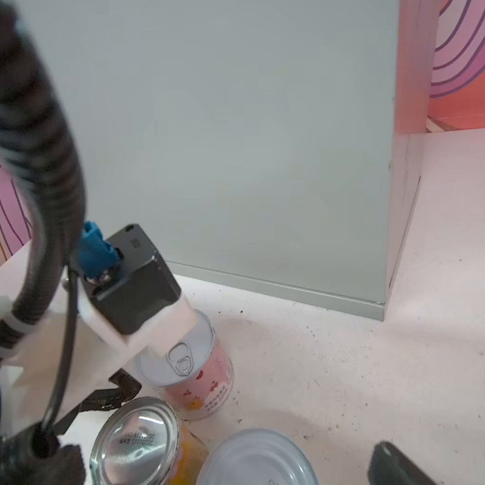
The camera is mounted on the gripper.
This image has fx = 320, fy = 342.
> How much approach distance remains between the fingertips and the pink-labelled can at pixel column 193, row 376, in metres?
Estimated 0.133 metres.
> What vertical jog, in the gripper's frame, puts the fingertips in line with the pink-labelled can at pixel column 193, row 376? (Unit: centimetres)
It's 9.1 centimetres down.
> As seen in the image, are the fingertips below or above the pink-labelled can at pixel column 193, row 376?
In the image, the fingertips are below the pink-labelled can at pixel column 193, row 376.
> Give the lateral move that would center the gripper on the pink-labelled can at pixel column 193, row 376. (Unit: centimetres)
2.4 centimetres left or so.
